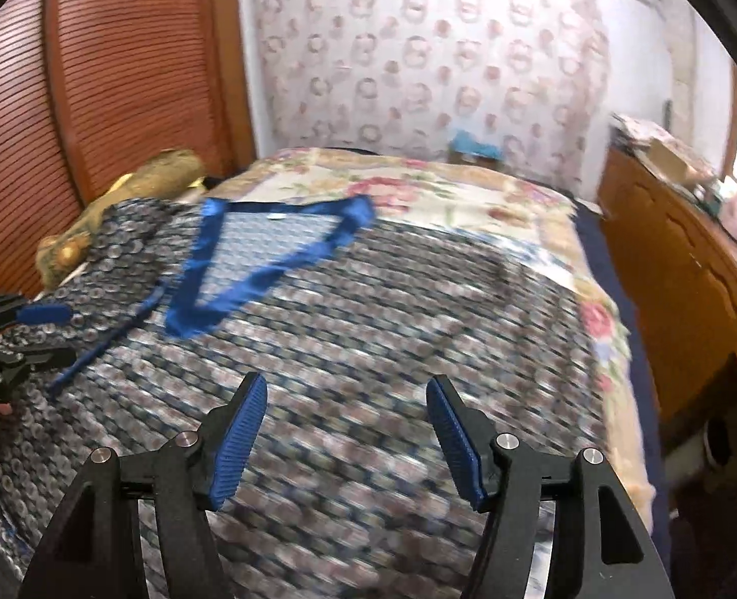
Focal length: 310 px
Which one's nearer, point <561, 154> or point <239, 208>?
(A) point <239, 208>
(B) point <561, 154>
A
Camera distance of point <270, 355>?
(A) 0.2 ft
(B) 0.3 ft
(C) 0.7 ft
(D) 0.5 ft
C
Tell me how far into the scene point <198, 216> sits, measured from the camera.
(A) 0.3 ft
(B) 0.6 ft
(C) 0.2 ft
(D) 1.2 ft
D
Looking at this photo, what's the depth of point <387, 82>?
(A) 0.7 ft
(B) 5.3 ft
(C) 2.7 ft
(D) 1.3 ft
B
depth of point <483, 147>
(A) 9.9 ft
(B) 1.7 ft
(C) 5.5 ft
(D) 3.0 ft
C
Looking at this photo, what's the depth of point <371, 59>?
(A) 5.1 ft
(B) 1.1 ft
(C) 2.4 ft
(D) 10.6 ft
A
